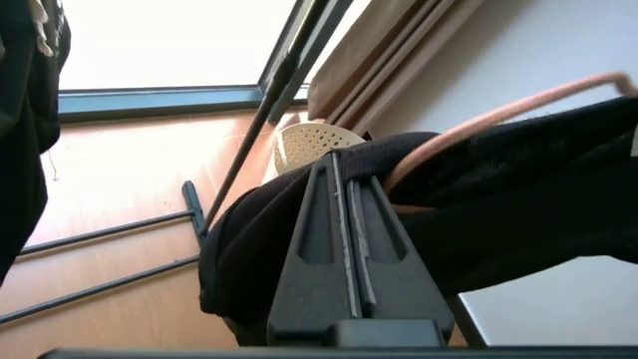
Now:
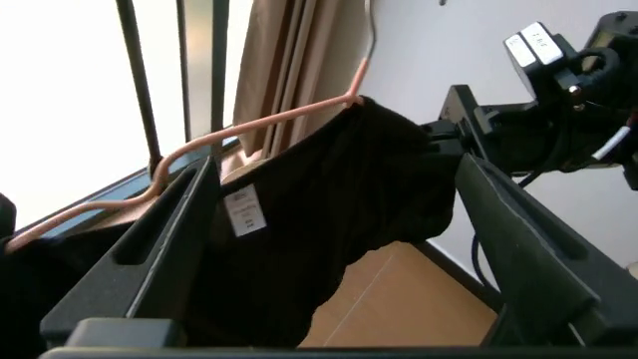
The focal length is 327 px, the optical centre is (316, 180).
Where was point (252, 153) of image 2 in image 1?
[315, 118]
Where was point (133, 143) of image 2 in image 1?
[213, 57]
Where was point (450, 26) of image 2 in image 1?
[588, 72]
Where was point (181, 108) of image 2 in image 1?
[272, 45]
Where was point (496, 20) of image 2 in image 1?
out of view
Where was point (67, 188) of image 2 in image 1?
[136, 72]
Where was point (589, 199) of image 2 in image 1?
out of view
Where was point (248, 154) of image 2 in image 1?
[311, 117]
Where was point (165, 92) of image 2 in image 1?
[266, 22]
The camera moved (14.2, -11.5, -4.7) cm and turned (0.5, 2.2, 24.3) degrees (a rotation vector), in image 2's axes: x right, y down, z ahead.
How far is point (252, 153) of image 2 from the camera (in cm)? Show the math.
In image 1: (315, 118)
Lens distortion: small
Without the rotation = (315, 118) rotated by (-0.5, -2.2, -24.3) degrees = (278, 129)
Shift in x = 278 − 252 = 26 px
Pixels from centre = 278 − 316 = -38 px
Depth = (focal length × move right − pixels from centre × move ahead) / shift = (327 × 14.2 − (-38) × (-4.7)) / 26 = (4643.4 − 178.6) / 26 = 4464.8 / 26 = 171.7 cm
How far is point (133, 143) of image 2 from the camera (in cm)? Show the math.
In image 1: (213, 57)
Lens distortion: small
Without the rotation = (213, 57) rotated by (-0.5, -2.2, -24.3) degrees = (158, 115)
Shift in y = 115 − 143 = -28 px
Pixels from centre = 115 − 180 = -65 px
Depth = (focal length × move down − pixels from centre × move ahead) / shift = (327 × (-11.5) − (-65) × (-4.7)) / (-28) = (-3760.5 − 305.5) / (-28) = -4066 / (-28) = 145.2 cm
